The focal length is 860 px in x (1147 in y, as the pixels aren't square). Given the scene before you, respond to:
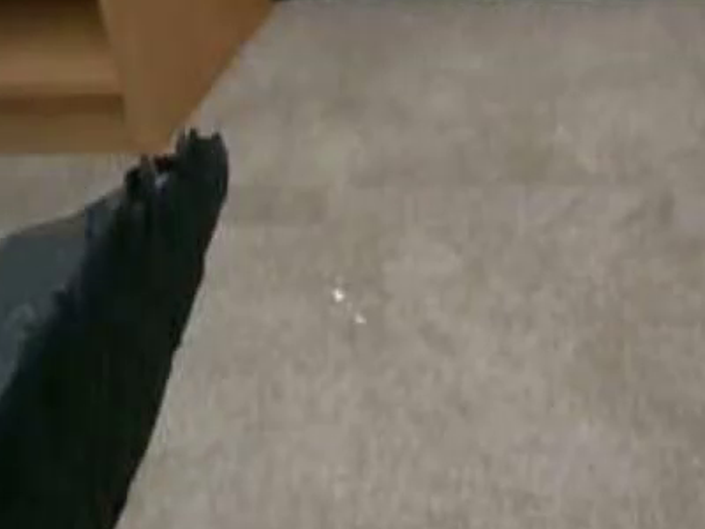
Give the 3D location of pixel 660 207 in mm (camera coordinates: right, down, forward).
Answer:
(252, -34, 673)

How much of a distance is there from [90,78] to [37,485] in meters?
0.847

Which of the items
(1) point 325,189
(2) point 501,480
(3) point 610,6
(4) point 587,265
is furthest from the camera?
(3) point 610,6

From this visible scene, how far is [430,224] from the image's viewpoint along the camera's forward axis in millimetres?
724

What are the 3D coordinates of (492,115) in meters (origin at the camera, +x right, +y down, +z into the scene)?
(0.138, -0.109, 0.829)

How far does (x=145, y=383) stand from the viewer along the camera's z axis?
10.5cm

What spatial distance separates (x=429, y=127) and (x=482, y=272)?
0.203 m

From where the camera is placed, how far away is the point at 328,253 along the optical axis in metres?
0.727

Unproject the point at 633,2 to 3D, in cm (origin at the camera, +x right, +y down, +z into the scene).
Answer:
(32.4, -22.6, 94.2)

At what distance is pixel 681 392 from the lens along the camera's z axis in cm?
53.5

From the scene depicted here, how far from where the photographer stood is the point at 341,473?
0.559 m

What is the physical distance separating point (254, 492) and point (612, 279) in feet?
0.908

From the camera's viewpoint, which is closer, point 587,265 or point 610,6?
point 587,265

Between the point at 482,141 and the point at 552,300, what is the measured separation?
20.4 cm

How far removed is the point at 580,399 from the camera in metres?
0.553

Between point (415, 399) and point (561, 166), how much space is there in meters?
0.247

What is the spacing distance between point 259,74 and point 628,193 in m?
0.459

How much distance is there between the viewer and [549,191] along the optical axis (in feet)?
2.364

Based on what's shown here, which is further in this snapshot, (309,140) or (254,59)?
(254,59)

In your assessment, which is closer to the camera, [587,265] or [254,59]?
[587,265]

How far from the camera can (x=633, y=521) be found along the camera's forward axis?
1.574 feet

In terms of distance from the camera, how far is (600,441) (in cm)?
52.5

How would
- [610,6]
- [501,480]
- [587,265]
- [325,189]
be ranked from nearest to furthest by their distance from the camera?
[501,480]
[587,265]
[325,189]
[610,6]
